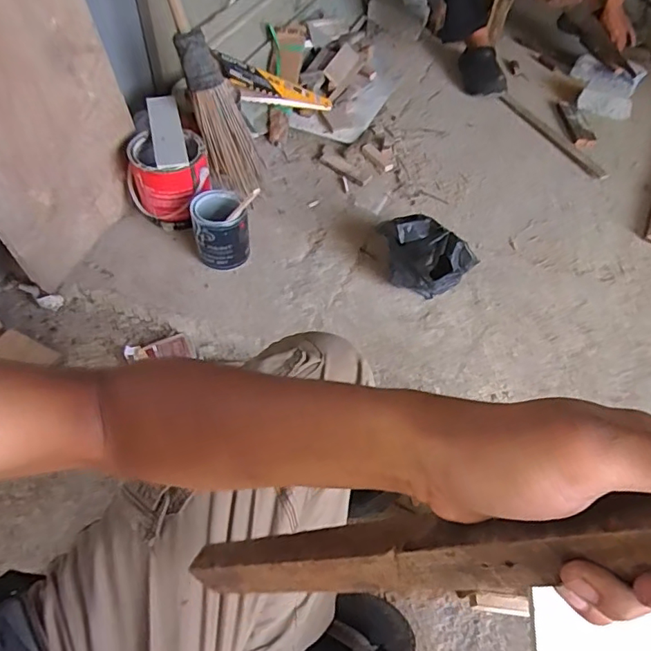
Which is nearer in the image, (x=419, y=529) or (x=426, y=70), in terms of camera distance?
(x=419, y=529)

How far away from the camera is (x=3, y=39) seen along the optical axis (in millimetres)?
810

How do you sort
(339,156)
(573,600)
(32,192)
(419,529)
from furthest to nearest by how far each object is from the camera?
(339,156) > (32,192) > (419,529) > (573,600)

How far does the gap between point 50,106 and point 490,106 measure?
1155mm

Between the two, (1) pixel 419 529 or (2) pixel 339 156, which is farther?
(2) pixel 339 156

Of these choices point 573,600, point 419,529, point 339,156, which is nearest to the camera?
point 573,600

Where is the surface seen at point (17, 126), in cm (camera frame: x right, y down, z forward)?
(-50.5, -32.7, 86.8)

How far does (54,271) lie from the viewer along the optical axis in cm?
102.0

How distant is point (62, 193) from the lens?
979mm

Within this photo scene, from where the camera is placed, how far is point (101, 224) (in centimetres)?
109.0

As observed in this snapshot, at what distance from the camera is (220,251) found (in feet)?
3.402

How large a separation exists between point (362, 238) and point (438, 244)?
0.757 ft

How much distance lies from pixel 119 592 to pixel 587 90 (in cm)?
176.6

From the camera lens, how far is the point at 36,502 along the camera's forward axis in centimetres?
82.7

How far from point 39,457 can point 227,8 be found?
135.6cm

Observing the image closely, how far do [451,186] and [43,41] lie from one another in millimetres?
888

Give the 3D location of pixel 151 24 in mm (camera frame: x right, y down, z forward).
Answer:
(-379, -656, 1135)

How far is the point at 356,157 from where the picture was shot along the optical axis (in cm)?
131.7

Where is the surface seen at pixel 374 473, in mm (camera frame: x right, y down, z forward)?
(23, 68, 234)

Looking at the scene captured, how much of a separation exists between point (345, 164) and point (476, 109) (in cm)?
48.1

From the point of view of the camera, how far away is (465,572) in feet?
0.751

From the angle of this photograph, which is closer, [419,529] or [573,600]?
[573,600]

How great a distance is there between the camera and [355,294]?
1.053 m
